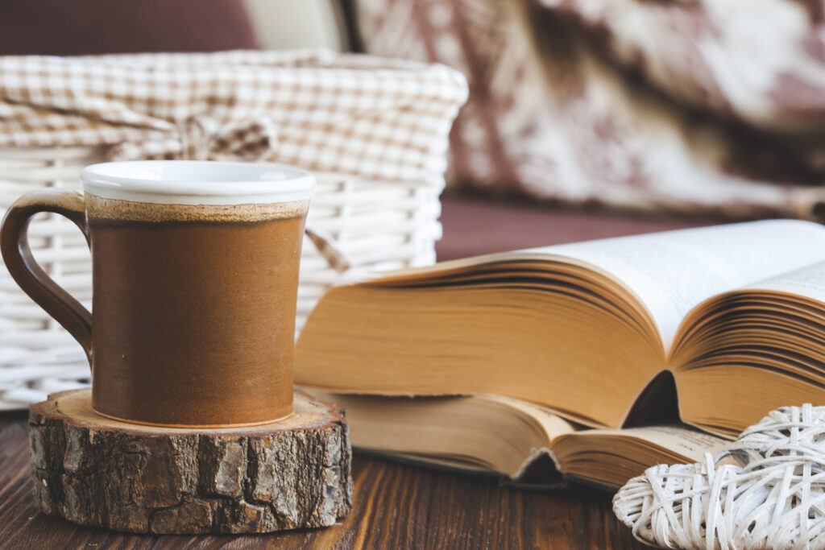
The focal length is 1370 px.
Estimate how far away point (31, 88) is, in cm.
62.3
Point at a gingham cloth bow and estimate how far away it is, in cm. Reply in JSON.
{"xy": [205, 141], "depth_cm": 65.5}
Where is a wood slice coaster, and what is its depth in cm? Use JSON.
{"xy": [190, 471], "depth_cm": 50.2}
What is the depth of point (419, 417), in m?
0.608
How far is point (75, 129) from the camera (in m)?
0.637
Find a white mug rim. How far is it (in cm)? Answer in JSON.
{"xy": [197, 181], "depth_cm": 52.7}
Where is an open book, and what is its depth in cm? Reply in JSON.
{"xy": [514, 437], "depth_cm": 57.6}
